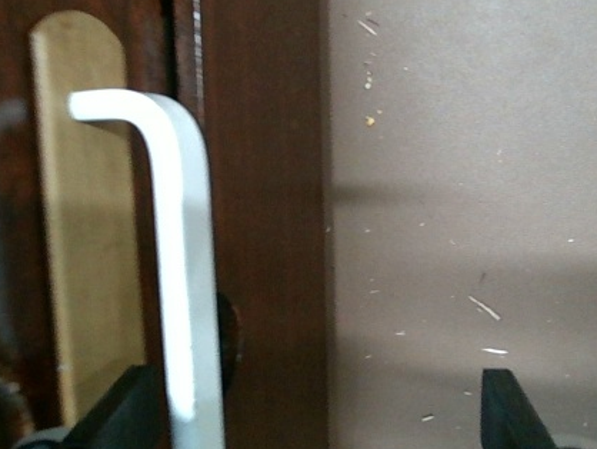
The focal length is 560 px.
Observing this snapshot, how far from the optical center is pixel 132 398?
0.468ft

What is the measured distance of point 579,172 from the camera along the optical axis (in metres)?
0.234

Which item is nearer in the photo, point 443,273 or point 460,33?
point 460,33

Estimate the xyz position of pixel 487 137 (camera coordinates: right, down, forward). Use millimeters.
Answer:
(86, -39, 248)

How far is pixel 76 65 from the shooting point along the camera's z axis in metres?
0.141

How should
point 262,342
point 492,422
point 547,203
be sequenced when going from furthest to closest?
point 547,203
point 262,342
point 492,422

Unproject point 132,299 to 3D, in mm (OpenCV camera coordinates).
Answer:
(-47, 21, 160)

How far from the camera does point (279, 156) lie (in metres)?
0.229

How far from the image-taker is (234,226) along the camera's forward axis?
0.198 m

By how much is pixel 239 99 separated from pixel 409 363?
16.1 cm

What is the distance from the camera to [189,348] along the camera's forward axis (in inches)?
5.61

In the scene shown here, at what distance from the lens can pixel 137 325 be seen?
161mm

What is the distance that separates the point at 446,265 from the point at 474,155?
5.4 cm

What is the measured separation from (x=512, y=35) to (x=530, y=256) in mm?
99

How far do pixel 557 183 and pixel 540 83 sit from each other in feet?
0.146

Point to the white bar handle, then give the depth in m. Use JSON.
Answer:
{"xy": [189, 279], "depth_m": 0.141}

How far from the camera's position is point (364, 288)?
284mm

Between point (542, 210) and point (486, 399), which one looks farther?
point (542, 210)
